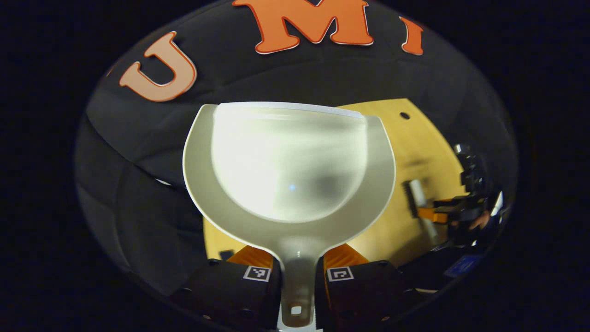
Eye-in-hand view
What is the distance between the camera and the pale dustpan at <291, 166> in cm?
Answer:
Approx. 14.6 centimetres.
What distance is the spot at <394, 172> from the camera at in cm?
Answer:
Approx. 11.4 centimetres.
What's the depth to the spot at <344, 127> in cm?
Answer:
Approx. 15.0 centimetres.
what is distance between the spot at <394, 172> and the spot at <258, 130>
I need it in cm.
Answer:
Approx. 14.1 centimetres.
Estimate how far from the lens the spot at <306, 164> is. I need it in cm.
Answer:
Approx. 14.7 centimetres.
